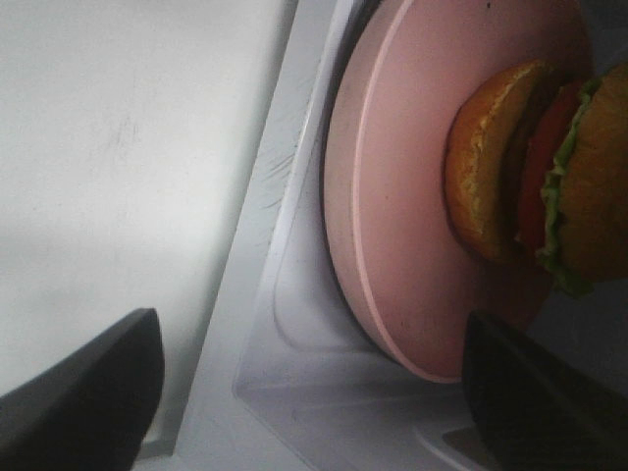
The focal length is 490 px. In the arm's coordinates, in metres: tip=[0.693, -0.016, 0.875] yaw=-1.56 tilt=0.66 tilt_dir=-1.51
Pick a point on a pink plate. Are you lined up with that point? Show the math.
Pink plate: pixel (402, 206)
Where the gripper would land, going straight down: (131, 213)
Offset right in the picture ≈ 0.121 m
Offset up in the picture ≈ -0.008 m
Picture right, in the arm's axes = (cos(yaw), sin(yaw)) = (cos(-1.56), sin(-1.56)) = (0.011, -1.000)
Picture up, in the arm's axes = (-sin(yaw), cos(yaw)) = (1.000, 0.011)
Move = offset right × picture right + offset up × picture up = 0.121 × (0.011, -1.000) + (-0.008) × (1.000, 0.011) = (-0.007, -0.121) m
Goal = tip + move = (0.693, -0.016) + (-0.007, -0.121) = (0.686, -0.137) m
Length of the move = √((-0.007)² + (-0.121)²) = 0.121 m
Lined up (within 0.02 m)? 0.121 ≥ 0.02, so no
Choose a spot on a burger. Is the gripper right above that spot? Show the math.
Burger: pixel (530, 167)
Where the gripper would land, going straight down: (131, 213)
Offset right in the picture ≈ 0.164 m
Offset up in the picture ≈ 0.014 m
Picture right, in the arm's axes = (cos(yaw), sin(yaw)) = (cos(-1.56), sin(-1.56)) = (0.011, -1.000)
Picture up, in the arm's axes = (-sin(yaw), cos(yaw)) = (1.000, 0.011)
Move = offset right × picture right + offset up × picture up = 0.164 × (0.011, -1.000) + 0.014 × (1.000, 0.011) = (0.016, -0.164) m
Goal = tip + move = (0.693, -0.016) + (0.016, -0.164) = (0.709, -0.180) m
Length of the move = √(0.016² + (-0.164)²) = 0.165 m
Lined up (within 0.02 m)? 0.165 ≥ 0.02, so no
